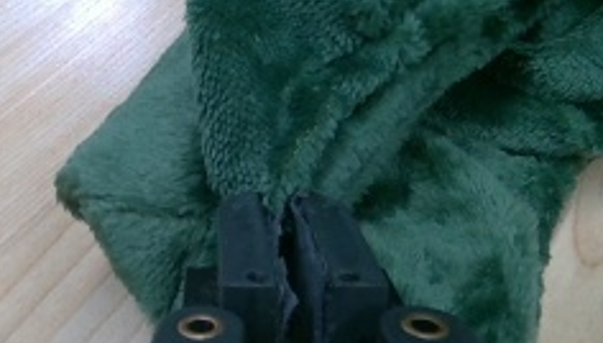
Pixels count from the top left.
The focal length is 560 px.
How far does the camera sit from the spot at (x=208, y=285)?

8.9 cm.

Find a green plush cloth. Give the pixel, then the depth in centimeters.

(x=392, y=90), 12.0 cm

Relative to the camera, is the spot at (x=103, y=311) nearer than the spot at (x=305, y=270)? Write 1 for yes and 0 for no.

0

